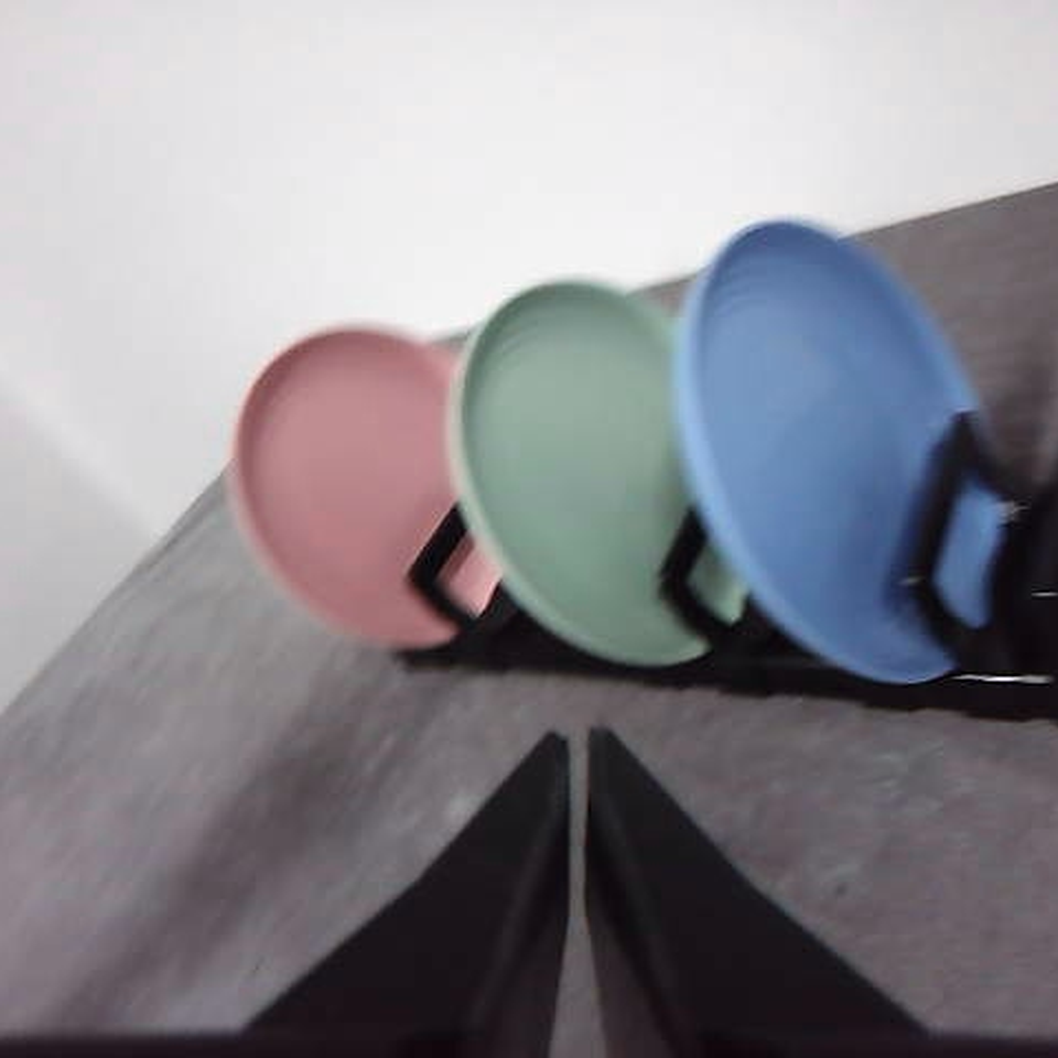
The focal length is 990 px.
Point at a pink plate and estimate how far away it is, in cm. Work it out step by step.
Location: (338, 474)
Endpoints: (341, 331), (341, 629)
Span in pixels = 629 − 331 = 298 px
Actual span ≈ 18.0 cm
Distance from the camera = focal length × actual span / span in pixels = 990 × 18.0 / 298 = 59.8 cm
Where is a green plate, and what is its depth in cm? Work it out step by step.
Location: (571, 497)
Endpoints: (549, 286), (588, 650)
Span in pixels = √((588 − 549)² + (650 − 286)²) = 366 px
Actual span ≈ 18.0 cm
Distance from the camera = focal length × actual span / span in pixels = 990 × 18.0 / 366 = 48.7 cm
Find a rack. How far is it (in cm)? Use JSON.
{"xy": [1028, 666], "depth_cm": 39.0}
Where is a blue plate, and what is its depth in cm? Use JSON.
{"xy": [823, 386], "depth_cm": 43.6}
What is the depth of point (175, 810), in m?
0.638
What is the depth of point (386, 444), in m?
0.618
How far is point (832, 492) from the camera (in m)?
0.423
